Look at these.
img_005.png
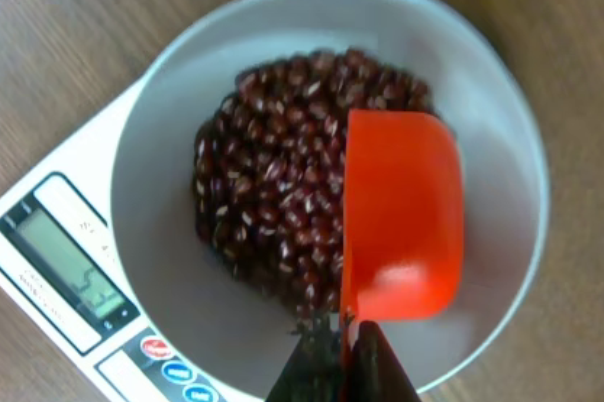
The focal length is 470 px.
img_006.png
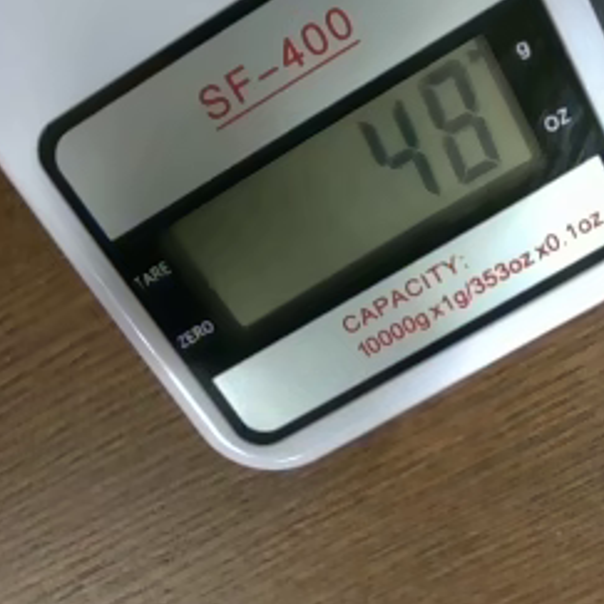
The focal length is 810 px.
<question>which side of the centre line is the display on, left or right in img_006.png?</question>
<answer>right</answer>
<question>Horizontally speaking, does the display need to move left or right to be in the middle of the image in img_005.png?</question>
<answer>right</answer>
